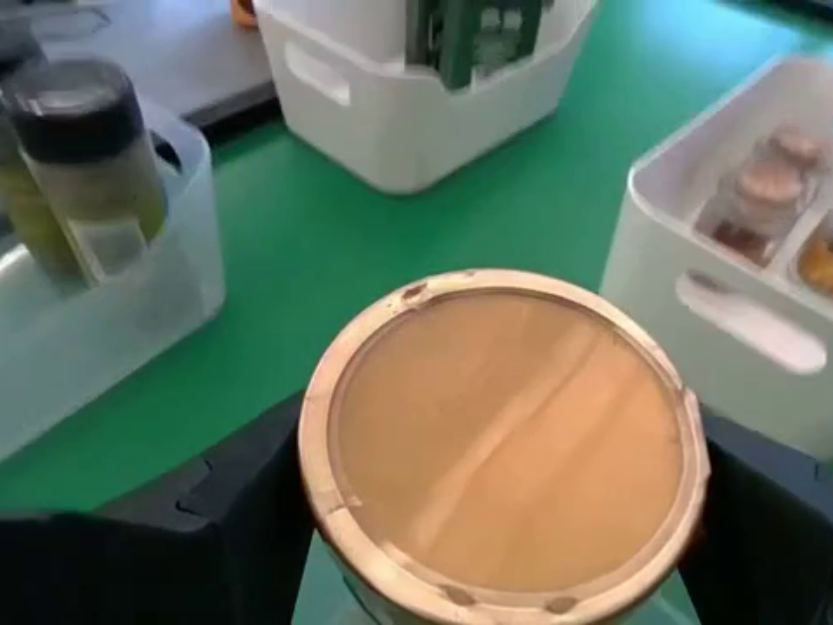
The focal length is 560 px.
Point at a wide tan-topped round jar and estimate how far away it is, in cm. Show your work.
Location: (502, 441)
Opposite edges: (299, 447), (705, 447)
Size in the image = 705 - 299 = 406 px
Actual size ≈ 5.7 cm
Distance = focal length × actual size / size in the image = 560 × 5.7 / 406 = 7.9 cm
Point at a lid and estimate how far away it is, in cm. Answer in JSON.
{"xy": [311, 455], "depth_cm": 7.7}
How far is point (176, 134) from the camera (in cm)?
24.1
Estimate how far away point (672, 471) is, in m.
0.075
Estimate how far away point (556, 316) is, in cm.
8.9
